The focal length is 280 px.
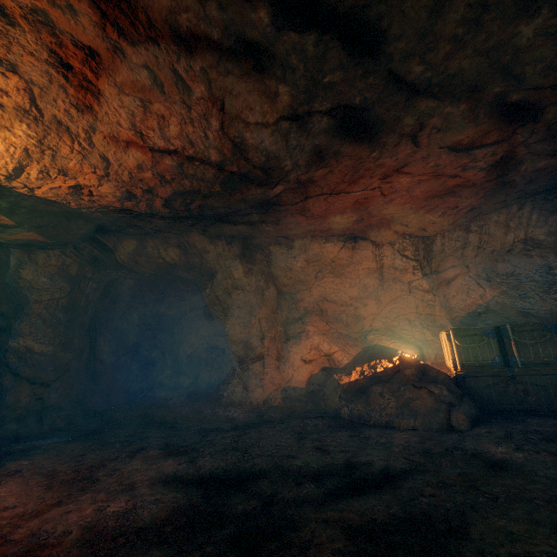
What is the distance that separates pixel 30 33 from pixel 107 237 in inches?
221

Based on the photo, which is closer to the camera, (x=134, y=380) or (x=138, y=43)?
(x=138, y=43)

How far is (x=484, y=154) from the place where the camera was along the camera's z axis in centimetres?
512

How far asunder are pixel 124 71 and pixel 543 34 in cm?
512

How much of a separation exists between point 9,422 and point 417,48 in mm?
11235

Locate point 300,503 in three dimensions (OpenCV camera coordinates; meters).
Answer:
(0.25, 2.50, 3.09)

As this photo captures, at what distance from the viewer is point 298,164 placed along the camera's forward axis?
4.79 m

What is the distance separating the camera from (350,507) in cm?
291

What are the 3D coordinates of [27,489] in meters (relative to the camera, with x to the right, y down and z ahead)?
(-3.44, 2.89, 3.81)

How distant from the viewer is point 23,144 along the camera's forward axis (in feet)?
13.8

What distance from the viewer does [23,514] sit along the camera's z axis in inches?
125

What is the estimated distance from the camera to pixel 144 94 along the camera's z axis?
12.5ft

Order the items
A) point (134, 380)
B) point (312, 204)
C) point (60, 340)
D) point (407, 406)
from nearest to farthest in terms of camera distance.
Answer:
1. point (407, 406)
2. point (312, 204)
3. point (60, 340)
4. point (134, 380)

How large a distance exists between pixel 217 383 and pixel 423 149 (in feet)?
48.5

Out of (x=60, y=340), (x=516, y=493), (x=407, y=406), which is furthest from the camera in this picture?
(x=60, y=340)

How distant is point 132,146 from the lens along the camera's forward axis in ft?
14.6

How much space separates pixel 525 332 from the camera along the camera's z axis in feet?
19.8

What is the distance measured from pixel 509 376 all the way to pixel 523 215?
4558mm

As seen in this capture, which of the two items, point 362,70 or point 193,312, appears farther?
point 193,312

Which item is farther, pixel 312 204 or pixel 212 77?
pixel 312 204

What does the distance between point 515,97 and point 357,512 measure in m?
5.87

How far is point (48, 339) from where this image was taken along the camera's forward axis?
7887 mm

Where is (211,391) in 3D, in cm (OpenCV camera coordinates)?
(-328, 549, 1356)
